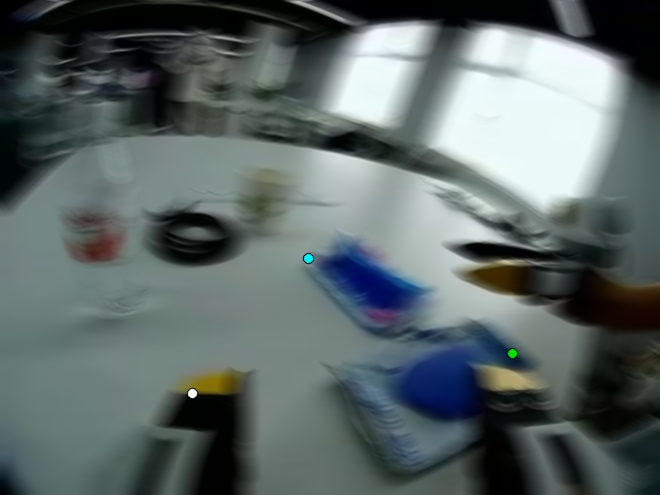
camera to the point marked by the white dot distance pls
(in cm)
Approx. 7.9 cm
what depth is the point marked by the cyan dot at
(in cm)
Approx. 34.8 cm
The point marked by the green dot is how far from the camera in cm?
Approx. 23.3 cm
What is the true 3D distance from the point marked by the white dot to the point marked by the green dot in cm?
Approx. 31.1 cm
